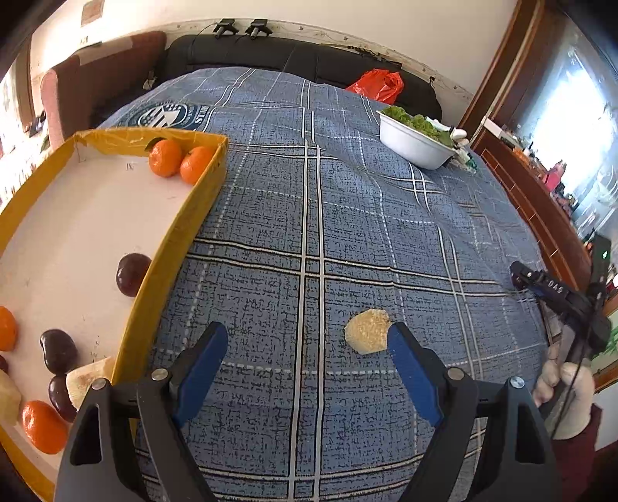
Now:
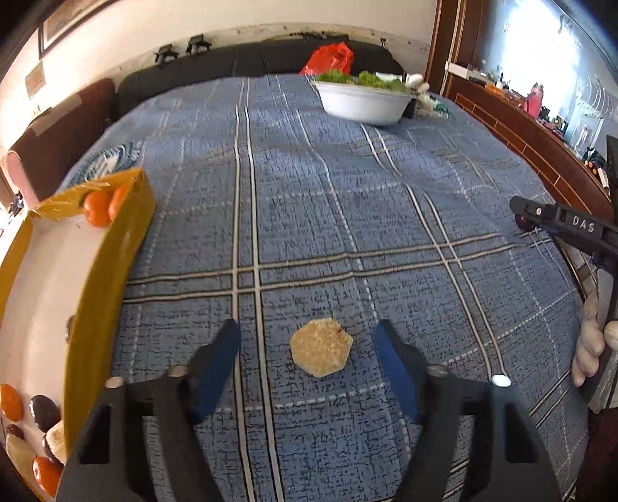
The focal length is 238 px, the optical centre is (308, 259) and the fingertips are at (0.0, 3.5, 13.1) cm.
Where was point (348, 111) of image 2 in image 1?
[402, 148]
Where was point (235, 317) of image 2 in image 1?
[301, 295]
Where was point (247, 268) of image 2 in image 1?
[314, 257]
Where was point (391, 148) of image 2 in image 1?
[429, 190]
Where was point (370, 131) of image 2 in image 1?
[416, 171]
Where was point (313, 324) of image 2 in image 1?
[370, 312]
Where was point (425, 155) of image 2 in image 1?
[453, 205]
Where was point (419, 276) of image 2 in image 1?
[436, 298]
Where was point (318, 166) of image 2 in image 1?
[375, 190]
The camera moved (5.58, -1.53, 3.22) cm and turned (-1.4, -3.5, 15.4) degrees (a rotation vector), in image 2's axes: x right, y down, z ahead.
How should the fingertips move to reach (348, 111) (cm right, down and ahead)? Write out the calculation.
In image 1: (402, 148)
Lens distortion: too large to triangulate
Depth: about 25.8 cm
Right of the camera: about 5.1 cm
Down from the camera: about -19.0 cm
Offset = (right, down, depth) - fingertips = (5.1, -19.0, 25.8) - (0.0, 3.5, 13.1) = (5.1, -22.5, 12.7) cm
Would closing now pinch that exact spot? no
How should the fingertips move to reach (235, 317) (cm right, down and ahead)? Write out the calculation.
In image 1: (301, 295)
Lens distortion: small
With the camera's turn undone = (301, 295) rotated by (1.4, 3.5, -15.4) degrees = (324, 288)
Disparity in x = 324 - 235 = 89 px
Pixels from centre = 324 - 308 = 16 px
Depth = (focal length * move right - pixels from centre * move ahead) / disparity = (238 * 5.58 - 16 * 3.22) / 89 = (1328.04 - 51.52) / 89 = 1276.52 / 89 = 14.3 cm
Right of the camera: about -4.7 cm
Down from the camera: about 3.7 cm
Offset = (right, down, depth) - fingertips = (-4.7, 3.7, 14.3) - (0.0, 3.5, 13.1) = (-4.7, 0.2, 1.2) cm
Would closing now pinch that exact spot? maybe
